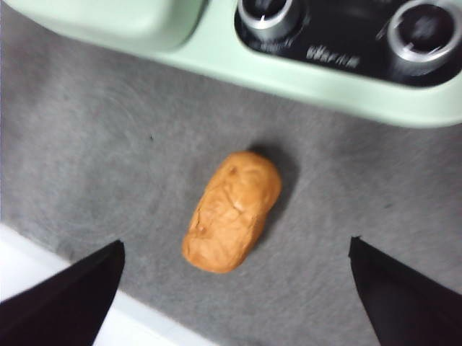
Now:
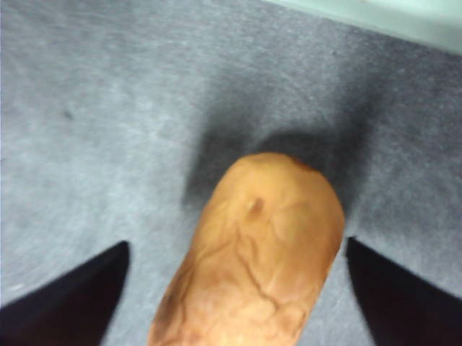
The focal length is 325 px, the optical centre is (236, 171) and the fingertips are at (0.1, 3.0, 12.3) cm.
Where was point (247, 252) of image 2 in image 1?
[228, 188]
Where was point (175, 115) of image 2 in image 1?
[205, 137]
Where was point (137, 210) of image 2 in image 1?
[182, 188]
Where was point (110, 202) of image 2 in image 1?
[168, 184]
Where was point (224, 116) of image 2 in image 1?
[228, 138]
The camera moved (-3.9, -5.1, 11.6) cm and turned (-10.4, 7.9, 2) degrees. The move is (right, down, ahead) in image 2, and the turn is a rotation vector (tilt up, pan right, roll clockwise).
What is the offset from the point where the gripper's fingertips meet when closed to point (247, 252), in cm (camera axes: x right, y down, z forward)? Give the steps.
Match in image 1: (228, 188)
Lens distortion: small
With the camera's turn undone = (228, 188) rotated by (10.4, -7.9, -2) degrees = (182, 130)
Shift in y = 130 - 252 = -122 px
Pixels from centre = 130 - 171 = -41 px
Depth = (focal length * move down - pixels from centre * move ahead) / shift = (325 * (-5.1) - (-41) * 11.6) / (-122) = (-1657.5 - (-475.6)) / (-122) = -1181.9 / (-122) = 9.7 cm
Right of the camera = (x - centre x) * depth / focal length = (247 - 236) * 9.7 / 325 = 0.3 cm
Down from the camera = (y - centre y) * depth / focal length = (252 - 171) * 9.7 / 325 = 2.4 cm
Offset = (right, down, depth) - fingertips = (0.3, 2.4, 9.7) - (0.1, 3.0, 12.3) = (0.2, -0.6, -2.6) cm
Between the fingers? maybe
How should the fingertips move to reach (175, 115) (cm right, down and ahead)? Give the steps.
Match in image 1: (205, 137)
Lens distortion: small
With the camera's turn undone = (205, 137) rotated by (10.4, -7.9, -2) degrees = (154, 76)
Shift in y = 76 - 115 = -39 px
Pixels from centre = 76 - 171 = -95 px
Depth = (focal length * move down - pixels from centre * move ahead) / shift = (325 * (-5.1) - (-95) * 11.6) / (-39) = (-1657.5 - (-1102)) / (-39) = -555.5 / (-39) = 14.2 cm
Right of the camera = (x - centre x) * depth / focal length = (175 - 236) * 14.2 / 325 = -2.7 cm
Down from the camera = (y - centre y) * depth / focal length = (115 - 171) * 14.2 / 325 = -2.4 cm
Offset = (right, down, depth) - fingertips = (-2.7, -2.4, 14.2) - (0.1, 3.0, 12.3) = (-2.8, -5.4, 1.9) cm
Between the fingers? no
